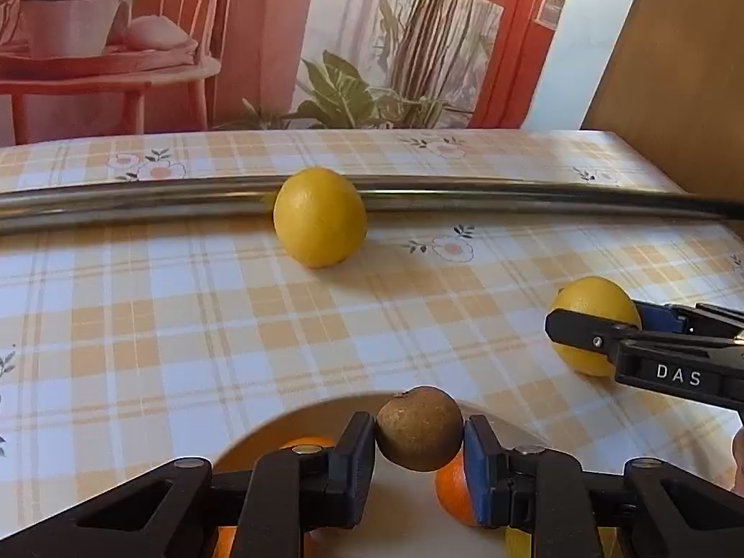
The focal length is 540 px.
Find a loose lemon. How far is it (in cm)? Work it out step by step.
Location: (320, 217)
Opposite edges: (296, 173), (341, 262)
Span in pixels = √((341 - 296)² + (262 - 173)²) = 100 px
True span ≈ 6.1 cm
Depth = focal length · true span / span in pixels = 540 · 6.1 / 100 = 32.9 cm
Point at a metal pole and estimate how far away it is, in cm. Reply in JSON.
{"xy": [89, 212], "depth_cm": 29.6}
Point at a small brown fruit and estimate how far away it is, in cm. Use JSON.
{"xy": [417, 426], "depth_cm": 13.9}
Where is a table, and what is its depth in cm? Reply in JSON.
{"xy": [138, 330], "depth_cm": 26.1}
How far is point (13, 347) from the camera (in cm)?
22.6
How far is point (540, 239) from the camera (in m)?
0.43
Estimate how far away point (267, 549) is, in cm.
6.7
